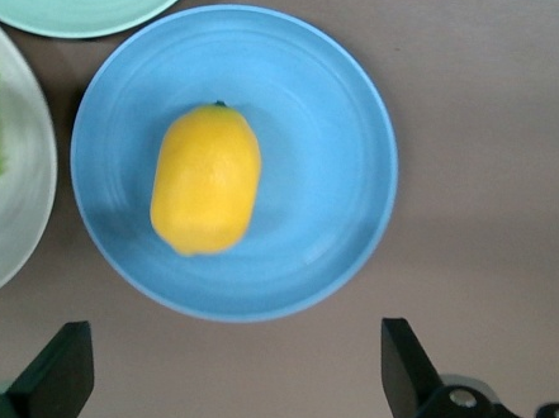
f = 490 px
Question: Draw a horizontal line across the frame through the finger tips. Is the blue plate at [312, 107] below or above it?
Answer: above

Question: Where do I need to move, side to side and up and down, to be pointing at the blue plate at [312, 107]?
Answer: right 38 mm, then up 70 mm

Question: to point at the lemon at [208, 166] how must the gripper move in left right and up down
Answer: left 20 mm, then up 40 mm

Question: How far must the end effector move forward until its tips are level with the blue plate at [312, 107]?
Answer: ~145 mm

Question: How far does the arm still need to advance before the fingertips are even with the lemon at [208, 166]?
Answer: ~100 mm

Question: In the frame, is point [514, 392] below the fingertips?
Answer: yes

